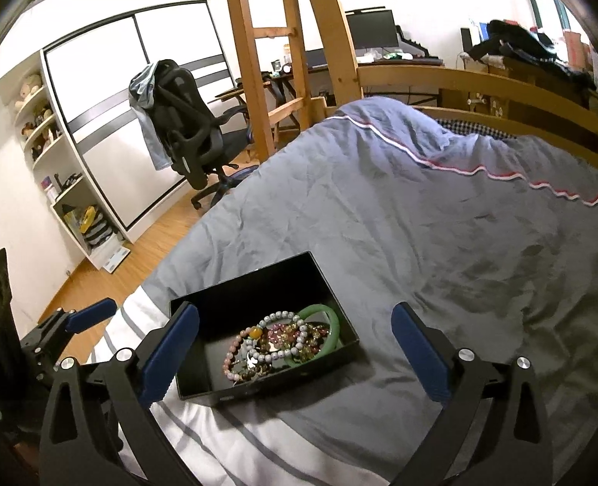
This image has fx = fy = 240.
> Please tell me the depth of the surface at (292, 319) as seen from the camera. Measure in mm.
The surface at (292, 319) sits about 261mm away.
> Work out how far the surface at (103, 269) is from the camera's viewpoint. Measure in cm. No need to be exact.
Estimated at 151cm.
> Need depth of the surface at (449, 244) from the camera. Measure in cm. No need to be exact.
That's 28cm.
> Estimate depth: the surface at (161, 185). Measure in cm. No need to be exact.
Approximately 181cm.
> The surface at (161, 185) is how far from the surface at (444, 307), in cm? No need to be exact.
It comes to 218cm.
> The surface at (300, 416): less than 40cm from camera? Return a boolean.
True
